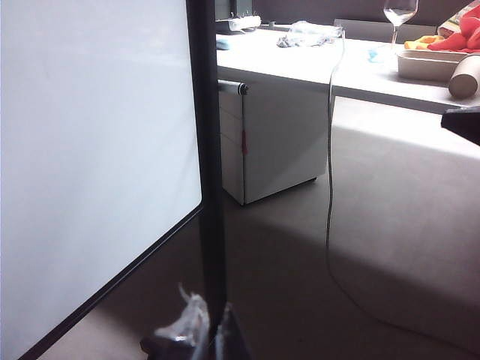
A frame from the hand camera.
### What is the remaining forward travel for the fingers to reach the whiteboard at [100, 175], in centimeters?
about 23.6 centimeters

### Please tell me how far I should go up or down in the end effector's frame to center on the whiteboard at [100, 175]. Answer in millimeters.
down 82 millimeters

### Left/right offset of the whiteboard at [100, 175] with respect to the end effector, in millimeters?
left 139 millimeters

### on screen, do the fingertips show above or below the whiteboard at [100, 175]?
below

